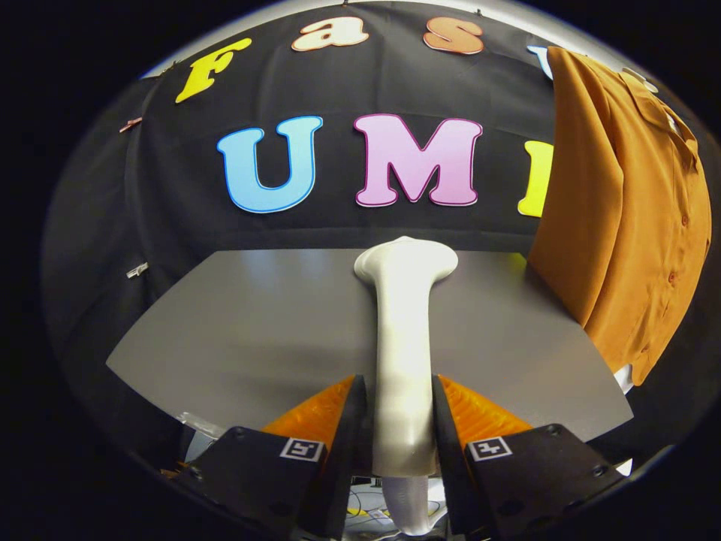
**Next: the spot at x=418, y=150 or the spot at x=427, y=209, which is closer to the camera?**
The spot at x=418, y=150 is closest.

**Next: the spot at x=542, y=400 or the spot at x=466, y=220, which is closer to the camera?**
The spot at x=542, y=400 is closest.

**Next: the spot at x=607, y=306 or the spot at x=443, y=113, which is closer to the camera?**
The spot at x=607, y=306 is closest.

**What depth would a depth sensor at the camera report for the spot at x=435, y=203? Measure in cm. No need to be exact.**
Around 65 centimetres.

